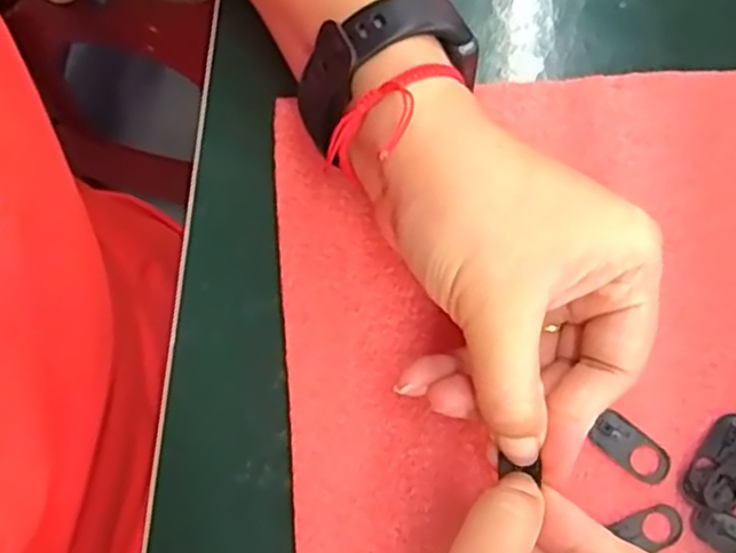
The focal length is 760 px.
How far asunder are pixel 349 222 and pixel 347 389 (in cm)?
6.2

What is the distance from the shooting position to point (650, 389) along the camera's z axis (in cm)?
26.2

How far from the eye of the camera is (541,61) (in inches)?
12.06

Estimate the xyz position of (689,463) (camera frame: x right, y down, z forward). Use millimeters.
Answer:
(112, 65, 253)

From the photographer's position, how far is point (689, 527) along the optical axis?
0.808 ft

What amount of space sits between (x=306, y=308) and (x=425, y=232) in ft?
0.242

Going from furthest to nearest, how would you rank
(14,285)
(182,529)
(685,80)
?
(685,80), (182,529), (14,285)

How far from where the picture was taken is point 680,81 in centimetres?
29.4

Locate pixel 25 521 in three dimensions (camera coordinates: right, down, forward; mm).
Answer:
(-111, 80, 247)

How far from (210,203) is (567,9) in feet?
0.531

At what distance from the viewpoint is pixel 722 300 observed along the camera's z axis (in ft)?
0.884

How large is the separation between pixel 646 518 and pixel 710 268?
95mm

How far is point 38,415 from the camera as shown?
24.8 centimetres

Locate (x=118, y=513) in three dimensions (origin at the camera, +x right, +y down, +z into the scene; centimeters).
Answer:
(-10.9, 10.4, 33.1)

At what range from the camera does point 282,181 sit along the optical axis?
0.937 ft

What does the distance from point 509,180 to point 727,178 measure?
11.9 cm

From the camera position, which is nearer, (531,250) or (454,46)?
(531,250)

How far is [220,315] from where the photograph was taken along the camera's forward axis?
284mm

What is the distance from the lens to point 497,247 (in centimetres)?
20.6

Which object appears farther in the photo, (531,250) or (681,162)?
(681,162)

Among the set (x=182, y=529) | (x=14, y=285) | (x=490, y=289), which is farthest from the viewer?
(x=182, y=529)

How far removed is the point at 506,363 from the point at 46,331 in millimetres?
146

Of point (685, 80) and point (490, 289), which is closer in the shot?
point (490, 289)
